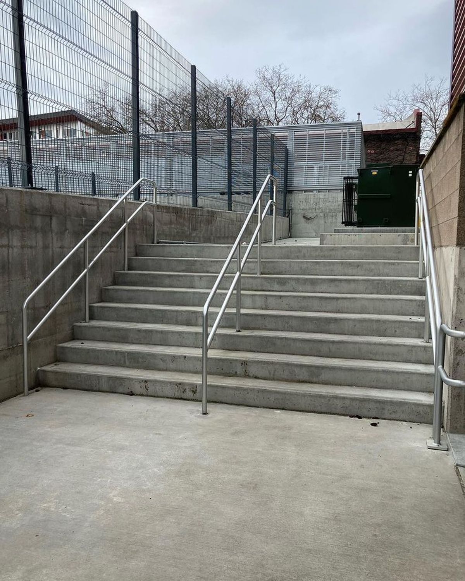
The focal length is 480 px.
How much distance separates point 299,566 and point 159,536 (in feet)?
2.21

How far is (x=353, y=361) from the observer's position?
4223 millimetres

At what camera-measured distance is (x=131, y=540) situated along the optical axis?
7.34 feet

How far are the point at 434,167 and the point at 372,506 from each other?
10.5 ft

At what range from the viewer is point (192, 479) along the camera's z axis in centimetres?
281

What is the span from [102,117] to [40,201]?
1801mm

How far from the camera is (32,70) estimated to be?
14.9 ft

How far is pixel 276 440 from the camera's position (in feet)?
11.0

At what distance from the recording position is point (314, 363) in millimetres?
4121

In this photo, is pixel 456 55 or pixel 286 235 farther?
pixel 286 235

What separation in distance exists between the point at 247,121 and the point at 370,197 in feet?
16.6

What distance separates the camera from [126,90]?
6156 mm

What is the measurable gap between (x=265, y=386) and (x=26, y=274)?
8.07 ft

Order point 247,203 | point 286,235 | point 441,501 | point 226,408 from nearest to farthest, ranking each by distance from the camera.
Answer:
point 441,501 < point 226,408 < point 247,203 < point 286,235

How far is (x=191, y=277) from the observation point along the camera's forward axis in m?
5.79

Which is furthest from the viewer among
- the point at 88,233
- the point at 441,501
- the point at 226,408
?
the point at 88,233

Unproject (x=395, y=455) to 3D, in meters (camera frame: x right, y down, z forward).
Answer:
(1.06, 1.07, 3.09)

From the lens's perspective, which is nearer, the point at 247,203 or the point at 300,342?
the point at 300,342

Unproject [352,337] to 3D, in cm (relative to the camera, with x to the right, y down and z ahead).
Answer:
(113, 44, 450)

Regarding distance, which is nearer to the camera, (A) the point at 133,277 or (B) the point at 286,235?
(A) the point at 133,277

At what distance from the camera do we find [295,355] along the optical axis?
175 inches

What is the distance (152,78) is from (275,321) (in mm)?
4094

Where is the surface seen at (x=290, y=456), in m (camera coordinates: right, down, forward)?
(0.38, 1.08, 3.09)
